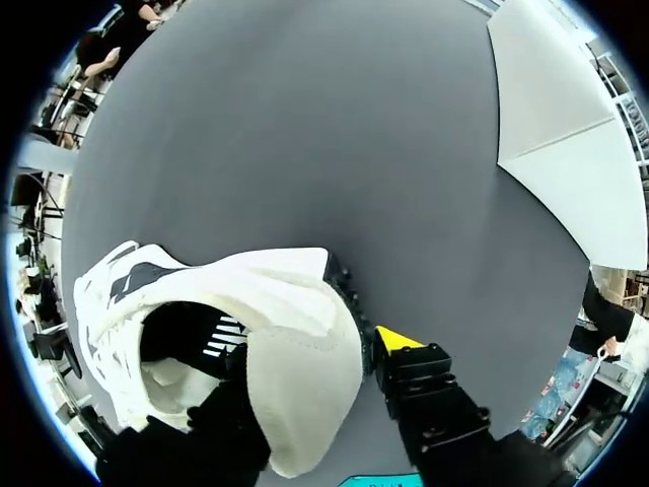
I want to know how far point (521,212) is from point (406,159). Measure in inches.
5.3 in
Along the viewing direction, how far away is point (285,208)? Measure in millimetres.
146 mm
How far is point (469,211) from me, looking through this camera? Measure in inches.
6.0 in
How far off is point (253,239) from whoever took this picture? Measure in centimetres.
14.6 cm
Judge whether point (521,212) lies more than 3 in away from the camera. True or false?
true
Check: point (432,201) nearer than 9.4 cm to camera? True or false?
false
